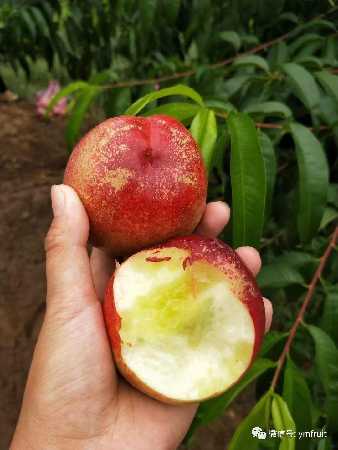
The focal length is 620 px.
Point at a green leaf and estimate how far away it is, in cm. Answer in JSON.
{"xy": [246, 182], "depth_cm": 49.2}
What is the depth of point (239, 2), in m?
0.69
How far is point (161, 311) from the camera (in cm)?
45.9
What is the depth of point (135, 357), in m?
0.44
